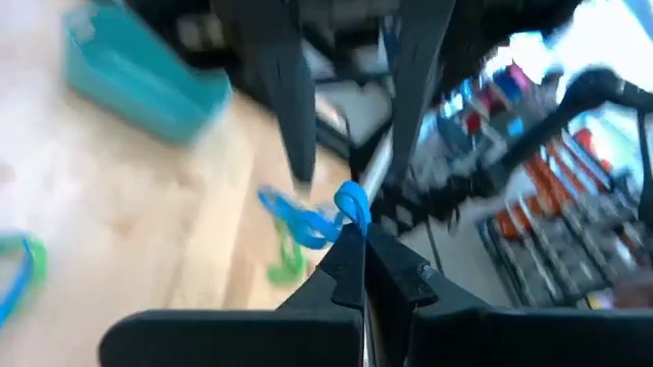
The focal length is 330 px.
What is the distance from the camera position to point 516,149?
68.3 centimetres

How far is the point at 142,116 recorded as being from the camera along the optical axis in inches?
13.31

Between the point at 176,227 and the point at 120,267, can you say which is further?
the point at 176,227

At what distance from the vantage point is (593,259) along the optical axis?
260.3cm

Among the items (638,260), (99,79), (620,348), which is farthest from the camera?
(638,260)

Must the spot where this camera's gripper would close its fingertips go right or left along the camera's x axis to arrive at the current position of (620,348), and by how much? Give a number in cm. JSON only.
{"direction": "right", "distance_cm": 2.1}

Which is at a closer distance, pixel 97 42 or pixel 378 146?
pixel 97 42

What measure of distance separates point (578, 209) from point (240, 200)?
3.354 m

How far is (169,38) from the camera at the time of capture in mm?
152

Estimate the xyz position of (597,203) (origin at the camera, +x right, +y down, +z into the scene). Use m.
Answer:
(2.268, 0.142, 2.767)

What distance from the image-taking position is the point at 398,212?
0.695 metres

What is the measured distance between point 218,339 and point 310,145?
0.100 metres

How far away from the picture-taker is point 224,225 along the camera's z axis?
0.354 metres

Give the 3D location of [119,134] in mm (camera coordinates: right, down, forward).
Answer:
(-213, -54, 333)

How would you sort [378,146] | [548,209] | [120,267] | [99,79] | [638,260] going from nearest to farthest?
[120,267] → [99,79] → [378,146] → [638,260] → [548,209]

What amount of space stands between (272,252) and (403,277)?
32.2 cm

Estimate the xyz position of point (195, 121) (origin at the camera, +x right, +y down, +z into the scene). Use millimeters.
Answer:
(-139, -68, 343)

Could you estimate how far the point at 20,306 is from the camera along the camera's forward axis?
0.210 m

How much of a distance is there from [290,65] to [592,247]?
331.7 cm

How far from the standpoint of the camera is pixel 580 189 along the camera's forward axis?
2.926 m

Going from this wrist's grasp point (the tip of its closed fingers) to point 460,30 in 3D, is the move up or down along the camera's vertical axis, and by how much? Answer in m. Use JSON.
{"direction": "up", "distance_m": 0.083}

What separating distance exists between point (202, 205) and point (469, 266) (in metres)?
2.819

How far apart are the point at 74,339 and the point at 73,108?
8.54 inches

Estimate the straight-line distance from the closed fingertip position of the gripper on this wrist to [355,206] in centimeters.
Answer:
1.3

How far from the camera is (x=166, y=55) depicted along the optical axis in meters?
0.391

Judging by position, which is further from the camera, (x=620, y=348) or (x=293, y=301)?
(x=293, y=301)

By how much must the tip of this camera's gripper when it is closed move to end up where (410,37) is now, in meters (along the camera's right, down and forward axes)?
(0.019, -0.072, 0.007)
